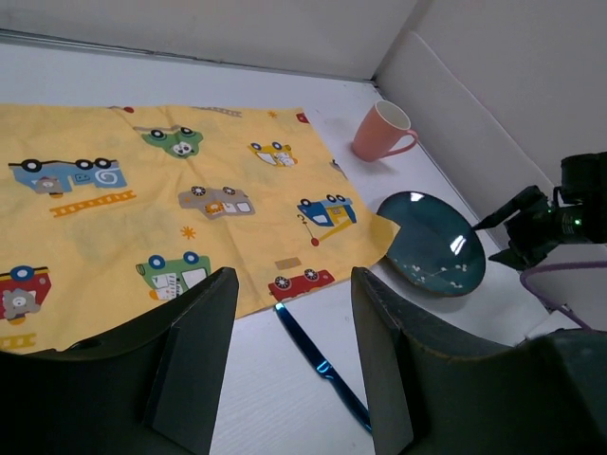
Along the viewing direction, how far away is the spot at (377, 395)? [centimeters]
Its depth is about 9.8 cm.
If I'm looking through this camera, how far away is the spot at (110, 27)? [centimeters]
59.5 cm.
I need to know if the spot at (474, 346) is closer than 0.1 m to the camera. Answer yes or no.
Yes.
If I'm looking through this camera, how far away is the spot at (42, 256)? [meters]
Roughly 0.379 m.
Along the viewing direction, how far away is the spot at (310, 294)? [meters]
Somewhere near 0.506 m.
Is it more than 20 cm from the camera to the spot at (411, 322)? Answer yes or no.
No.
